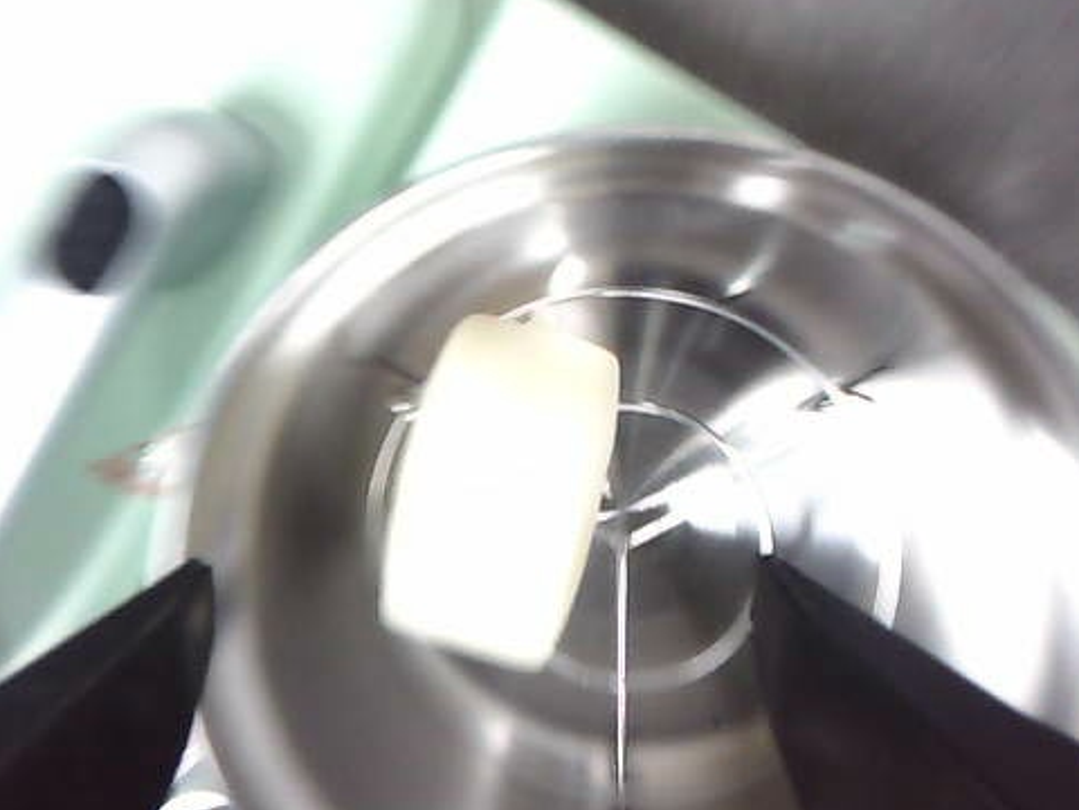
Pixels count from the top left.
Planning a pinch grasp on the smooth white bun seen at (x=497, y=489): how wide is it? Tell me briefly.
Measured across, the smooth white bun seen at (x=497, y=489) comes to 3.7cm.

What's the biggest dimension of the smooth white bun seen at (x=497, y=489)? Tell me briefly.
Tip to tip, the smooth white bun seen at (x=497, y=489) measures about 6.3cm.

Quick one: depth of the smooth white bun seen at (x=497, y=489)? Tell me briefly.
In camera coordinates, the smooth white bun seen at (x=497, y=489) has a depth of 17.6cm.

